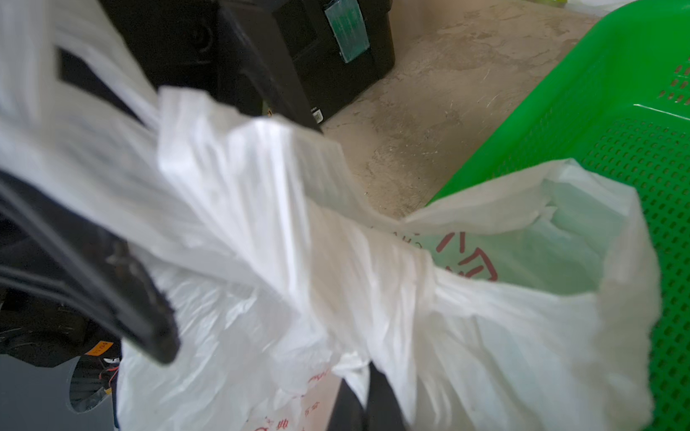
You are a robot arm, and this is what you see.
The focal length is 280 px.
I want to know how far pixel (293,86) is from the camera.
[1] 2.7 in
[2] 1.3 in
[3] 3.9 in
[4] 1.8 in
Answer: 3
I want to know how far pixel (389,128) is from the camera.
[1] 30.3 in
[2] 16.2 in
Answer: 2
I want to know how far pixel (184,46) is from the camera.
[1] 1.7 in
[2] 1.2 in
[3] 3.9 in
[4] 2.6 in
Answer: 3
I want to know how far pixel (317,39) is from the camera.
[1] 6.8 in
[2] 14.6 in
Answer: 2
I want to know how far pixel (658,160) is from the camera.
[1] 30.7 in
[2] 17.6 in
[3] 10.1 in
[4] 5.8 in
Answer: 3
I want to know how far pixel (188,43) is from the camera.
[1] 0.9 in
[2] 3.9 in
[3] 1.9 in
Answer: 2
